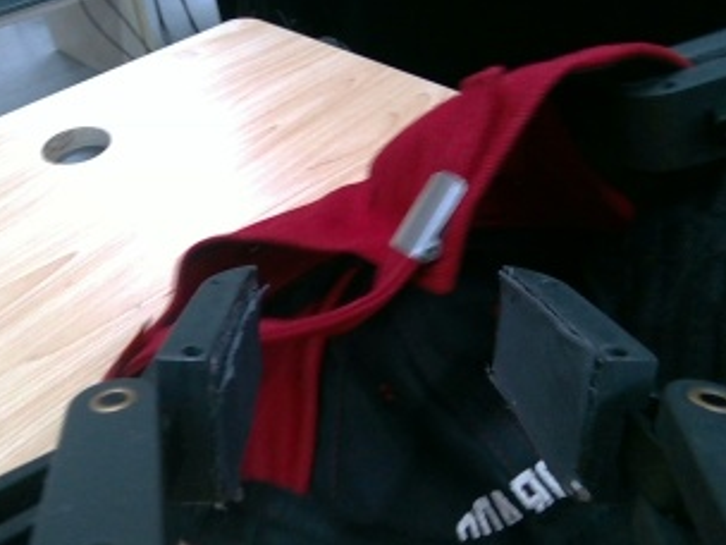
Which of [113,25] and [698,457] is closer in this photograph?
[698,457]

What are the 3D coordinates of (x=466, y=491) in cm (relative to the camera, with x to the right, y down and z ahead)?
(3.8, 8.2, 19.5)

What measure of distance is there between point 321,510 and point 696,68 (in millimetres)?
172

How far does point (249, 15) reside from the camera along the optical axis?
1.217 metres

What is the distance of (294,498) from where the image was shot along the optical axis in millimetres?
183

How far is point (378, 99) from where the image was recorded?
0.424 m

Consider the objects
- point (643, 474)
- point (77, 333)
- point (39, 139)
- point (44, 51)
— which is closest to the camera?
point (643, 474)

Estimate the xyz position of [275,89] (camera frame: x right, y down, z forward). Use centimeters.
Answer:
(-7.3, -15.3, 42.9)

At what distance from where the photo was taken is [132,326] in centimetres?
25.8

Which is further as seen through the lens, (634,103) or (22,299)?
(22,299)

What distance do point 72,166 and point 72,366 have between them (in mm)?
173

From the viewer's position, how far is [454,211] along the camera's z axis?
0.122 meters

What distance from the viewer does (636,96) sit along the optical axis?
122 mm

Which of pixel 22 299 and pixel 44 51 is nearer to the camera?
pixel 22 299

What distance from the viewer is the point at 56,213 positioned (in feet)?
1.028

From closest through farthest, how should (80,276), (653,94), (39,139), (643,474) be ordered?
(643,474) → (653,94) → (80,276) → (39,139)

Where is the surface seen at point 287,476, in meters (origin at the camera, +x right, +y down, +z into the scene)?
(-0.029, 0.077, 0.192)

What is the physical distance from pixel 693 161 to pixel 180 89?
1.305ft

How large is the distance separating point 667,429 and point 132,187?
33.8cm

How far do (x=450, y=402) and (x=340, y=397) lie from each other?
0.043 metres

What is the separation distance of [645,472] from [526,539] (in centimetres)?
13.8

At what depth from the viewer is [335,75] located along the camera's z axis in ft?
1.472

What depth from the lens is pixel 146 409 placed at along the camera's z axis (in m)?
0.060
